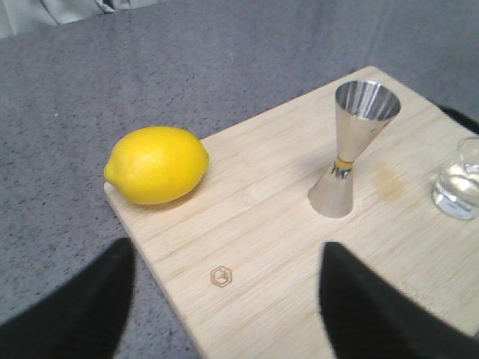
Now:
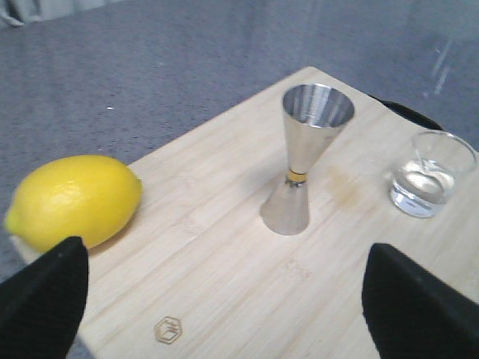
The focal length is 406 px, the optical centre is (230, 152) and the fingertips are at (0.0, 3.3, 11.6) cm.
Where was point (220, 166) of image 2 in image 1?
[276, 150]
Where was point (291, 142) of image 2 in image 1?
[340, 132]
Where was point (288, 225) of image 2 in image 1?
[332, 209]
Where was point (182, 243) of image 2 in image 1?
[238, 210]
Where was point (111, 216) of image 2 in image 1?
[183, 179]
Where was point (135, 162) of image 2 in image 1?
[204, 139]
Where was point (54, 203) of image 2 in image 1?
[142, 160]
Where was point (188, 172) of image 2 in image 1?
[248, 152]
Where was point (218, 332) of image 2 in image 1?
[262, 285]
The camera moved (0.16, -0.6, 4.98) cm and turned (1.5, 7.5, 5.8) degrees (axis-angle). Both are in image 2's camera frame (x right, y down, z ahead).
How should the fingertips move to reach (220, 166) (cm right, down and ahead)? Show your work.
In image 1: (276, 150)
Lens distortion: small
Corrected for the turn = (276, 150) rotated by (-1.5, -7.5, -5.8) degrees = (223, 159)
Disparity in y = 159 − 166 = -7 px, too small to triangulate
Depth ≈ 36.9 cm
Right of the camera = (x − centre x) × depth / focal length = (220 − 230) × 36.9 / 406 = -0.9 cm
Down from the camera = (y − centre y) × depth / focal length = (166 − 152) × 36.9 / 406 = 1.3 cm
From the fingertips = (right, down, depth) − fingertips = (-0.9, 1.3, 36.9) − (0.0, 3.3, 11.6) = (-0.9, -2.0, 25.3) cm
Between the fingers? no
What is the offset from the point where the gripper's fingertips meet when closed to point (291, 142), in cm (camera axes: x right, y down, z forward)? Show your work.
In image 1: (340, 132)
Lens distortion: small
Corrected for the turn = (340, 132) rotated by (-1.5, -7.5, -5.8) degrees = (283, 135)
Disparity in x = 283 − 291 = -8 px, too small to triangulate
Depth ≈ 26.2 cm
Right of the camera = (x − centre x) × depth / focal length = (291 − 230) × 26.2 / 406 = 3.9 cm
Down from the camera = (y − centre y) × depth / focal length = (142 − 152) × 26.2 / 406 = -0.6 cm
From the fingertips = (right, down, depth) − fingertips = (3.9, -0.6, 26.2) − (0.0, 3.3, 11.6) = (3.9, -3.9, 14.6) cm
Between the fingers? no
